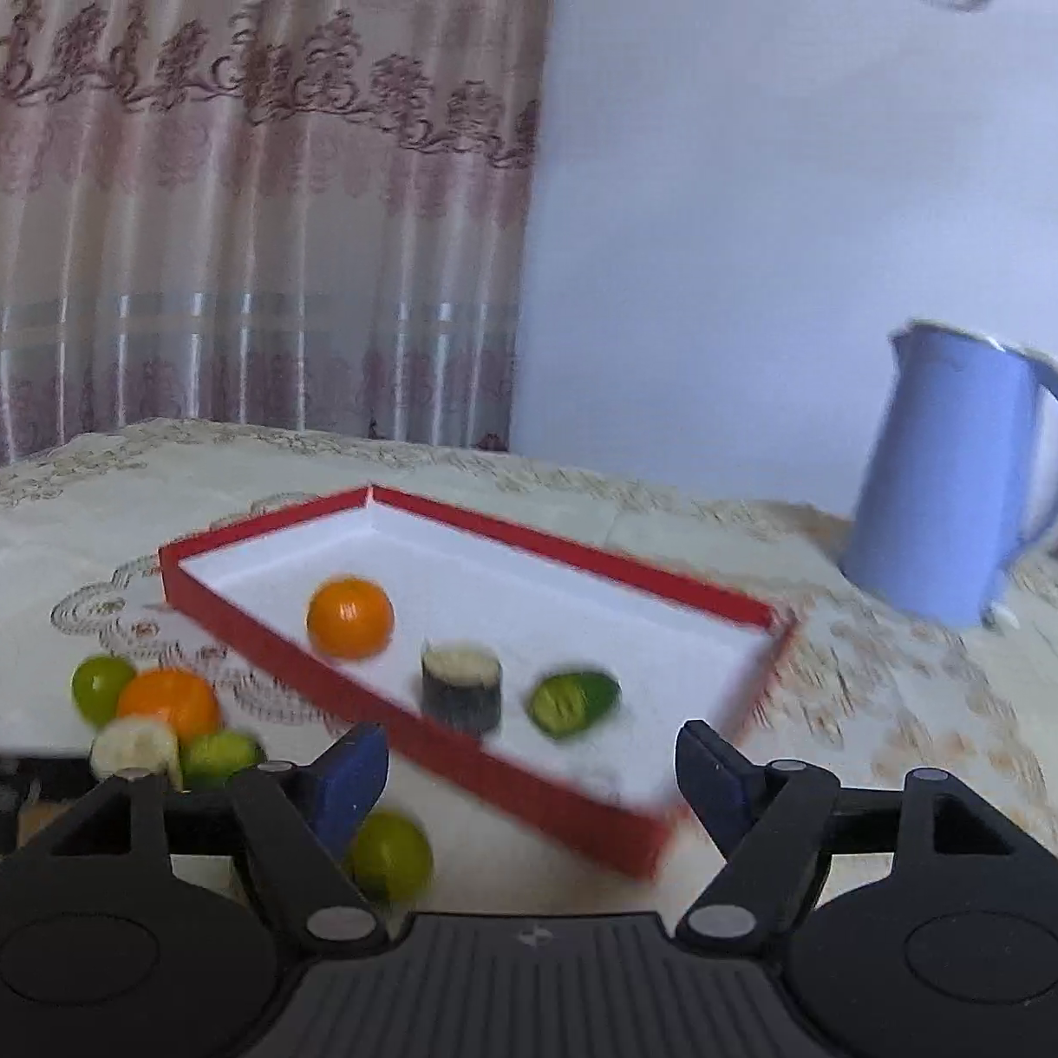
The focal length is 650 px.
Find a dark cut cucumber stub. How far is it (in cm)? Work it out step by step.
Position in the image: (570, 702)
Opposite edges: (537, 726), (605, 674)
Span in the image = sqrt((605 - 537)**2 + (726 - 674)**2) = 86 px
True span ~ 3.7 cm
Depth = focal length * true span / span in the image = 650 * 3.7 / 86 = 28.0 cm
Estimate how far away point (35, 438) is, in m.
0.743
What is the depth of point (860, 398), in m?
0.972
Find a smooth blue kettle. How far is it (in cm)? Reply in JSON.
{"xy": [936, 542], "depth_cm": 43.1}
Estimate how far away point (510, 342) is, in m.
1.376
